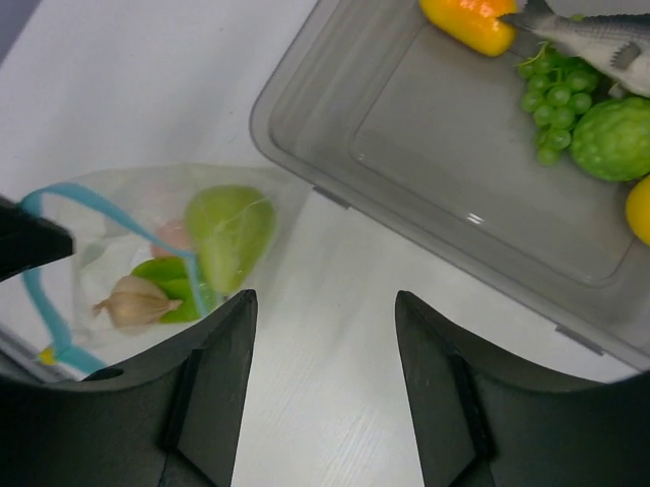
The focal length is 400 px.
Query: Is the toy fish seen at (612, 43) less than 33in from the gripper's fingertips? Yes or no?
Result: yes
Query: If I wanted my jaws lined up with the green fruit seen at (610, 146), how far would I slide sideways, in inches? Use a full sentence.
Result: Seen from the wrist camera, the green fruit seen at (610, 146) is offset from the fingertips by 9.3in right.
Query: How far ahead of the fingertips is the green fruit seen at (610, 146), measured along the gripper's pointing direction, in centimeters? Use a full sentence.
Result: The green fruit seen at (610, 146) lies ahead of the gripper tips, along the gripper axis, by 19.3cm.
